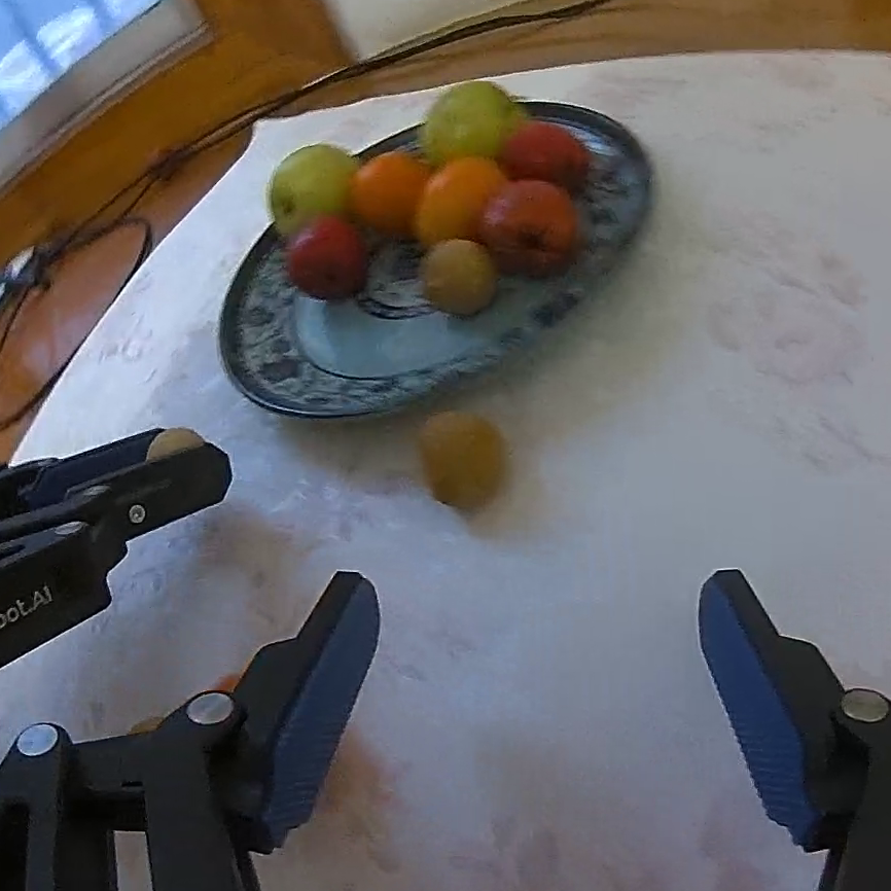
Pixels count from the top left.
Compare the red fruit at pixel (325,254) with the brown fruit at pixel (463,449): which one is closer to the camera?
the brown fruit
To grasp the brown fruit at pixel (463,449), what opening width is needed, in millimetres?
about 22 mm
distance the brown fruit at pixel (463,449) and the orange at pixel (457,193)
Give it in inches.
about 3.9 in
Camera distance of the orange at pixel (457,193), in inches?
about 8.2 in
